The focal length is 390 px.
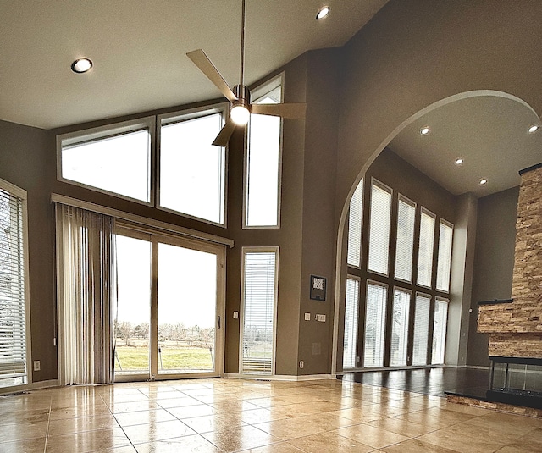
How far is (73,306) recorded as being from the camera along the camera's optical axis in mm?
4957

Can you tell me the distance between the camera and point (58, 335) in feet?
15.8

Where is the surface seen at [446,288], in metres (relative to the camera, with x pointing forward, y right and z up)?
(11.75, 5.32, -1.87)

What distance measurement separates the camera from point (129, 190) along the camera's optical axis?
18.7 feet

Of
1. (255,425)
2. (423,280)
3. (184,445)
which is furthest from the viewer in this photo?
(423,280)

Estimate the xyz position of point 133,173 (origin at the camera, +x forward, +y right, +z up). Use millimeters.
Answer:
(5785, -2052, 796)

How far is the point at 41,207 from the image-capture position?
4840 mm

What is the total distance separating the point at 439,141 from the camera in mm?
8953

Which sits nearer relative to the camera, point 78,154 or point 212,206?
point 78,154

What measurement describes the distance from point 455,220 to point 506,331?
25.8 ft

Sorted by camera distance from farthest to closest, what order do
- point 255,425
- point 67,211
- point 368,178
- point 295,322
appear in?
point 368,178 > point 295,322 > point 67,211 > point 255,425

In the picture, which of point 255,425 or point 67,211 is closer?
point 255,425

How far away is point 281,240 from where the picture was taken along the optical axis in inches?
249

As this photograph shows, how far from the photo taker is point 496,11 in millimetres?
4754

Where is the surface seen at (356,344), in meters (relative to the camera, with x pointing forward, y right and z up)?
(8.44, 1.85, -2.56)

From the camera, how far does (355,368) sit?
327 inches

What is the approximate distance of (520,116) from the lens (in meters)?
7.56

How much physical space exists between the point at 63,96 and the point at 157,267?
2632mm

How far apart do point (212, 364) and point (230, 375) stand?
1.11 ft

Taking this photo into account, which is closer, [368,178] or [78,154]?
[78,154]

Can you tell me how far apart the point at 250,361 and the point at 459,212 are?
8832 mm

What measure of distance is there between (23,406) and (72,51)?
352 cm

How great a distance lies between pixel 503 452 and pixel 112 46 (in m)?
5.09
